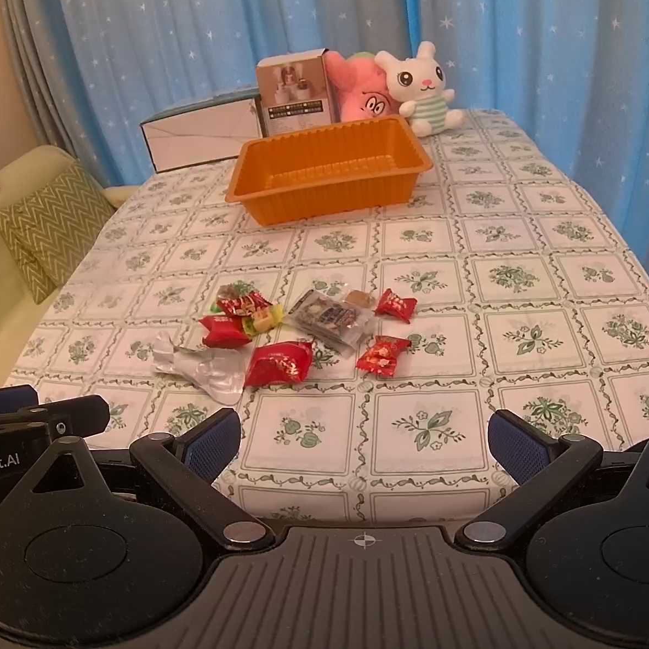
1. Suppose the red candy @ (284, 363) were placed in the pink plush @ (357, 78)'s spot. Would it appear larger in the camera image than it does now?
no
2. If x-coordinates increased from the right edge toward the left edge, would the red candy @ (284, 363) have a higher x-coordinate than the white bunny plush @ (415, 81)?
yes
